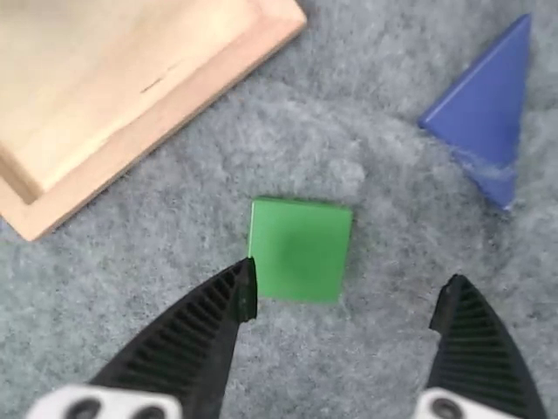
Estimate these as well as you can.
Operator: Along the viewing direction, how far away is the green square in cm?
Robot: ~14.3cm
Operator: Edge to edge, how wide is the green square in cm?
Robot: ~3.6cm
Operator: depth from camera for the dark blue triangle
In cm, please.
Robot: ~13.5cm
